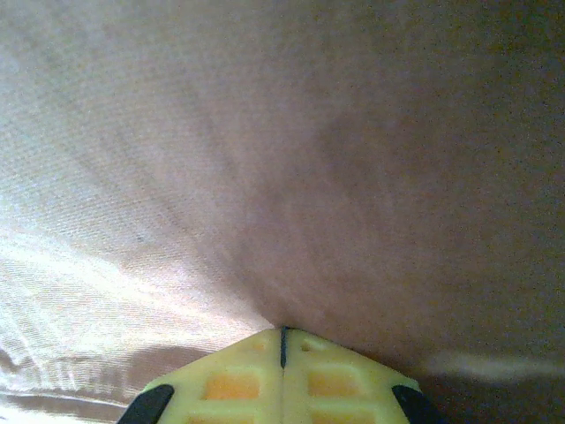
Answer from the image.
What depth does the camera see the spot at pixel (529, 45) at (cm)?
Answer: ~5cm
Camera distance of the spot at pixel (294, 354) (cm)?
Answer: ~8cm
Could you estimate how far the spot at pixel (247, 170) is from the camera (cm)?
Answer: ~7cm
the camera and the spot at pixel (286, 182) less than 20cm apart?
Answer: Yes
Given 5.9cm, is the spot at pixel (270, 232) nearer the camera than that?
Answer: No
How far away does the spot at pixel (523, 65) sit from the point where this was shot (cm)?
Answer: ~5cm
